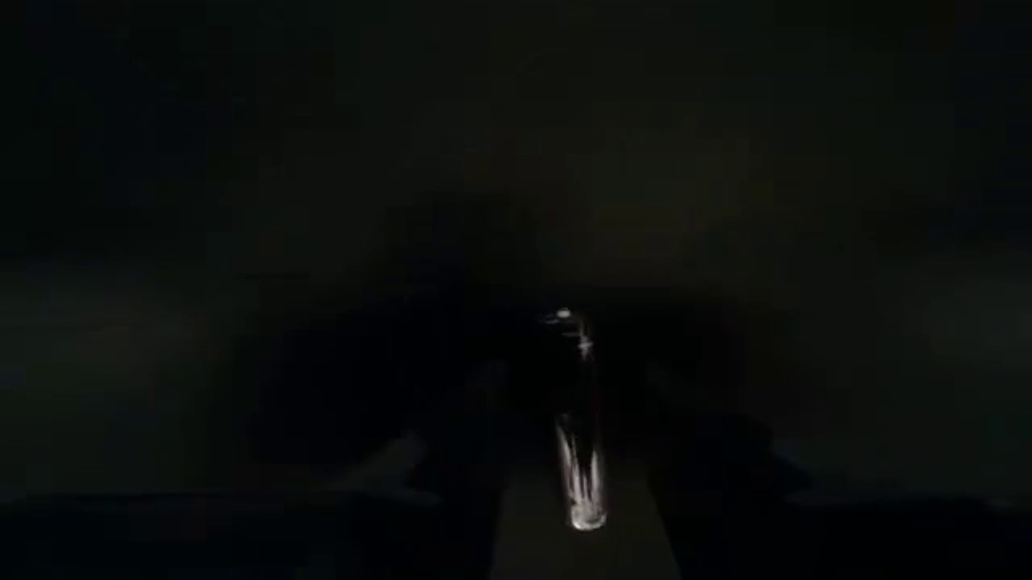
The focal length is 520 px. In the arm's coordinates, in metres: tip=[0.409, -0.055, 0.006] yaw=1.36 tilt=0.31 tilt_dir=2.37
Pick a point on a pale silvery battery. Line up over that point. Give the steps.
Pale silvery battery: at (582, 468)
Going straight down, the gripper lands at: (568, 386)
Gap right in the picture ≈ 0.002 m
Gap up in the picture ≈ -0.016 m
Picture right, in the arm's axes = (cos(yaw), sin(yaw)) = (cos(1.36), sin(1.36)) = (0.209, 0.978)
Picture up, in the arm's axes = (-sin(yaw), cos(yaw)) = (-0.978, 0.209)
Move = gap right * picture right + gap up * picture up = 0.002 * (0.209, 0.978) + (-0.016) * (-0.978, 0.209) = (0.016, -0.001) m
Target = tip + move = (0.409, -0.055) + (0.016, -0.001) = (0.425, -0.056) m
Length of the move = sqrt(0.016^2 + (-0.001)^2) = 0.016 m
Lined up to begin with (within 0.02 m)? 0.016 < 0.02, so yes
